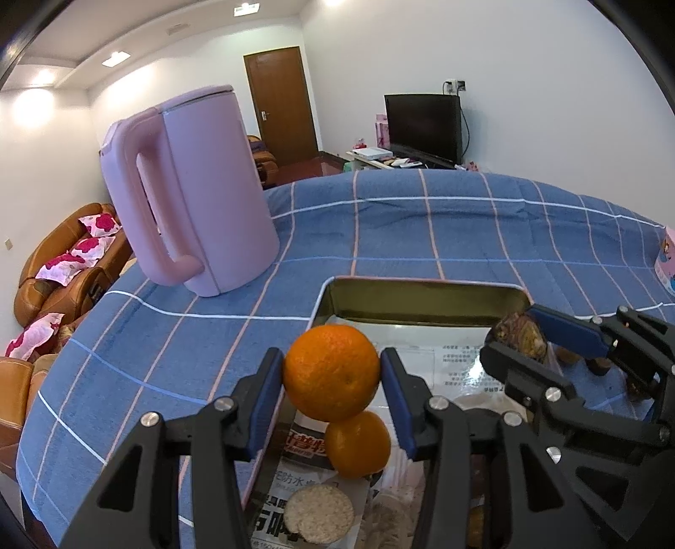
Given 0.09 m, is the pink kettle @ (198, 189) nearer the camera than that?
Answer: nope
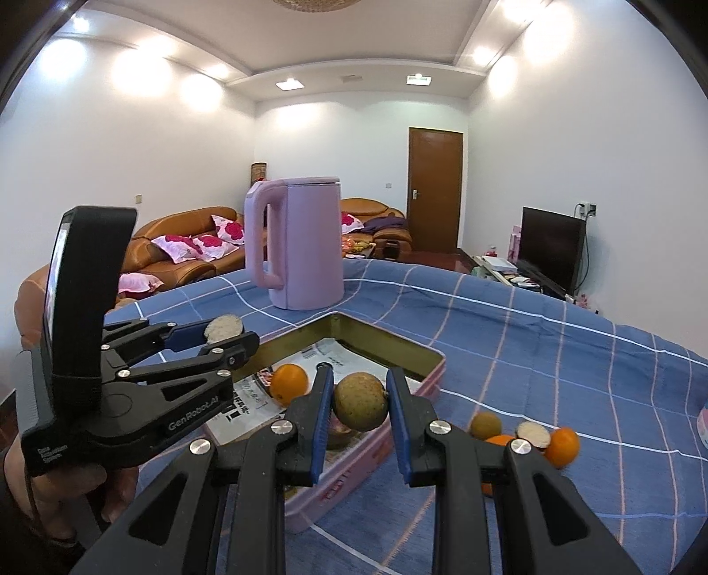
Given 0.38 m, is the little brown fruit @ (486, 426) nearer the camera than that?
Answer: yep
